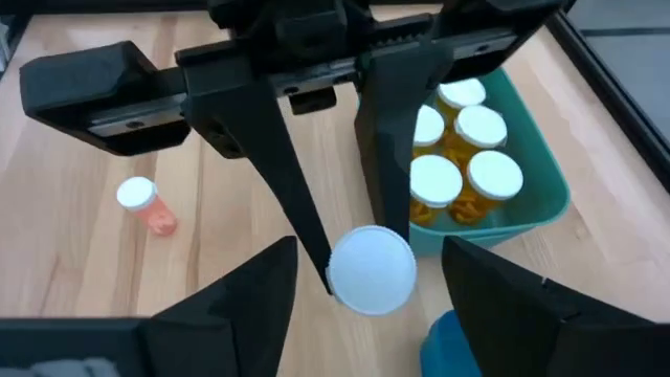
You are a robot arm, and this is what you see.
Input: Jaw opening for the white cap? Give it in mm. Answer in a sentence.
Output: A grasp on the white cap requires a jaw opening of about 26 mm.
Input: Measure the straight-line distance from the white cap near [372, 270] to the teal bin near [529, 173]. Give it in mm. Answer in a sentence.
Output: The vector from the white cap to the teal bin has a length of 251 mm.
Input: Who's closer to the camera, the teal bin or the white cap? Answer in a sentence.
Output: Comparing the teal bin with the white cap, the nearer to the camera is the white cap.
